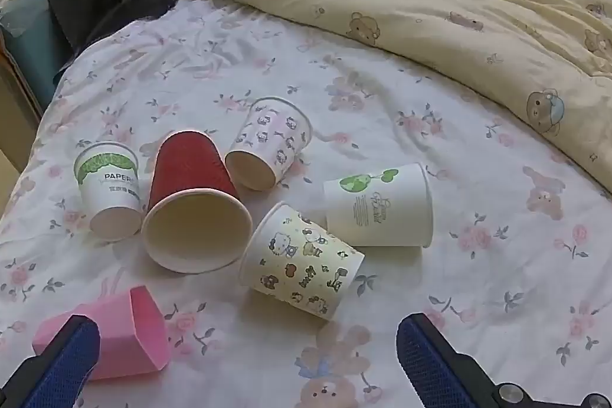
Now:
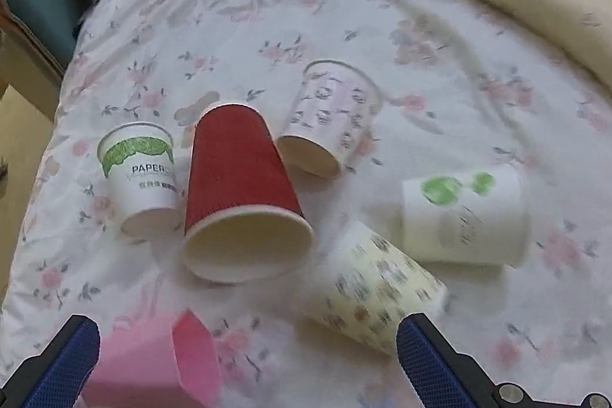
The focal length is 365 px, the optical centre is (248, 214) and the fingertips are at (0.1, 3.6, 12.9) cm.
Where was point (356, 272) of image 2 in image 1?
[285, 236]
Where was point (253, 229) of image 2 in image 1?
[204, 222]
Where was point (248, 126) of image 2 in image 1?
[201, 145]
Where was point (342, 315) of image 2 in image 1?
[275, 273]
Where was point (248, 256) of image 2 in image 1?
[199, 249]
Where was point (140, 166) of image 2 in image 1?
[111, 174]
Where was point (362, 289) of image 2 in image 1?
[290, 247]
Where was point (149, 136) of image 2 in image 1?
[120, 154]
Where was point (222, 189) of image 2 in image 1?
[178, 182]
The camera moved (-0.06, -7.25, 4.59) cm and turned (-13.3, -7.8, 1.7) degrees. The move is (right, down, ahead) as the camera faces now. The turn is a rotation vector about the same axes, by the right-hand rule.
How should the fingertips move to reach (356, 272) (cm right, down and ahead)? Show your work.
Match in image 1: (285, 236)
Lens distortion: small
With the camera's turn undone = (285, 236) rotated by (13.3, 7.8, -1.7) degrees = (337, 148)
Shift in y = 148 − 272 = -124 px
Pixels from centre = 148 − 214 = -66 px
Depth = (focal length × move down − pixels from centre × move ahead) / shift = (365 × (-7.25) − (-66) × 4.59) / (-124) = (-2646.25 − (-302.94)) / (-124) = -2343.31 / (-124) = 18.9 cm
Right of the camera ≈ 5.9 cm
Down from the camera ≈ 3.1 cm
Offset = (right, down, depth) − fingertips = (5.9, 3.1, 18.9) − (0.1, 3.6, 12.9) = (5.8, -0.5, 6.0) cm
Between the fingers? no
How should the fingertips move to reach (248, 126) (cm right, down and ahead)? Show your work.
Match in image 1: (201, 145)
Lens distortion: small
With the camera's turn undone = (201, 145) rotated by (13.3, 7.8, -1.7) degrees = (246, 53)
Shift in y = 53 − 126 = -73 px
Pixels from centre = 53 − 214 = -161 px
Depth = (focal length × move down − pixels from centre × move ahead) / shift = (365 × (-7.25) − (-161) × 4.59) / (-73) = (-2646.25 − (-738.99)) / (-73) = -1907.26 / (-73) = 26.1 cm
Right of the camera ≈ 0.0 cm
Down from the camera ≈ -6.5 cm
Offset = (right, down, depth) − fingertips = (0.0, -6.5, 26.1) − (0.1, 3.6, 12.9) = (-0.1, -10.1, 13.2) cm
Between the fingers? no
